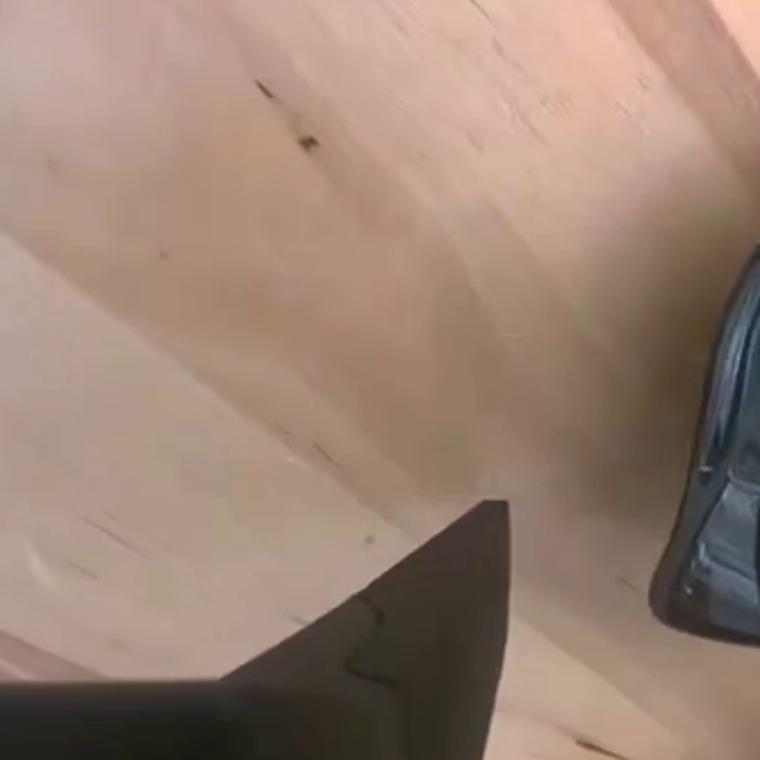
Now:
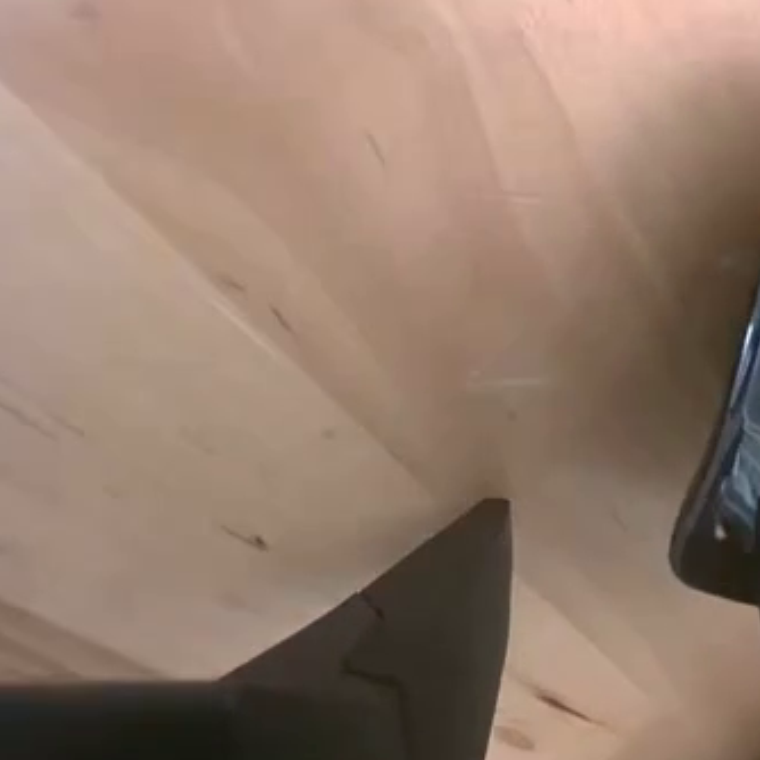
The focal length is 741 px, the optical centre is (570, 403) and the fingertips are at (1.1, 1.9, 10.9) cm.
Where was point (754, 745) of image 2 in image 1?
out of view
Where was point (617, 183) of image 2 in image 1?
[589, 304]
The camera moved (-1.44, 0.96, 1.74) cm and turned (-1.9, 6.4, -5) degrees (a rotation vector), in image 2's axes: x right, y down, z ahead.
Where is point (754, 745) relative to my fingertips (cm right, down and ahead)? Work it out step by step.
In image 1: out of view, so can't triangulate
Depth ≈ 15.0 cm
Right of the camera = (x − centre x) × depth ÷ focal length = (754 − 570) × 15.0 ÷ 741 = 3.7 cm
Down from the camera = (y − centre y) × depth ÷ focal length = (745 − 403) × 15.0 ÷ 741 = 6.9 cm
Offset = (right, down, depth) − fingertips = (3.7, 6.9, 15.0) − (1.1, 1.9, 10.9) = (2.6, 5.0, 4.1) cm
Between the fingers? no
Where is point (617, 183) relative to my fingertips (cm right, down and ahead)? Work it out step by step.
In image 1: (589, 304)
Lens distortion: small
Corrected for the turn = (589, 304) rotated by (1.9, -6.4, 5) degrees = (516, 277)
Shift in x = 516 − 617 = -101 px
Pixels from centre = 516 − 570 = -54 px
Depth = (focal length × move right − pixels from centre × move ahead) ÷ shift = (741 × (-1.44) − (-54) × 1.74) ÷ (-101) = (-1067.04 − (-93.96)) ÷ (-101) = -973.08 ÷ (-101) = 9.6 cm
Right of the camera = (x − centre x) × depth ÷ focal length = (617 − 570) × 9.6 ÷ 741 = 0.6 cm
Down from the camera = (y − centre y) × depth ÷ focal length = (183 − 403) × 9.6 ÷ 741 = -2.9 cm
Offset = (right, down, depth) − fingertips = (0.6, -2.9, 9.6) − (1.1, 1.9, 10.9) = (-0.5, -4.8, -1.3) cm
Between the fingers? no
